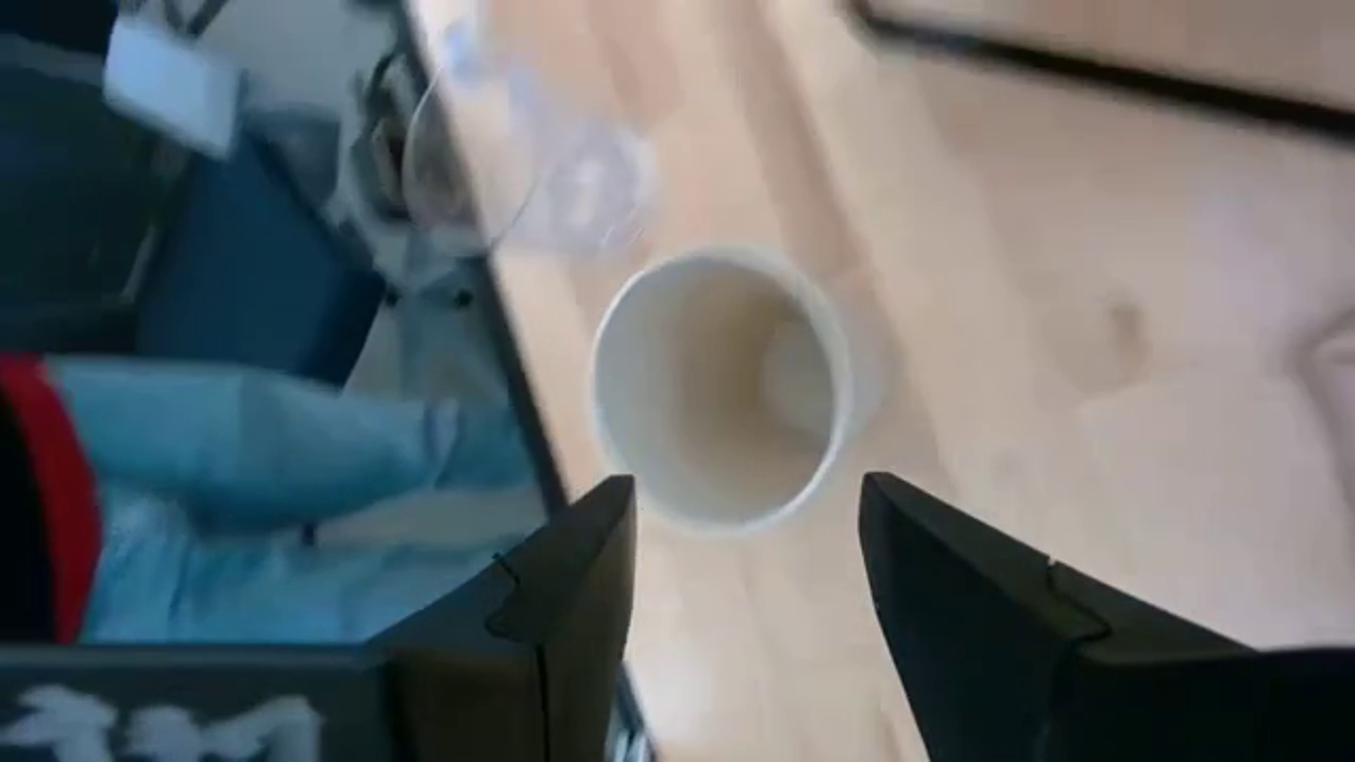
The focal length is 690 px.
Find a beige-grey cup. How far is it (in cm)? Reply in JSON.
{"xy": [720, 392], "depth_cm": 25.8}
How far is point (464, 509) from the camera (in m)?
1.030
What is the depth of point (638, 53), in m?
0.318
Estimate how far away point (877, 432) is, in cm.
27.6
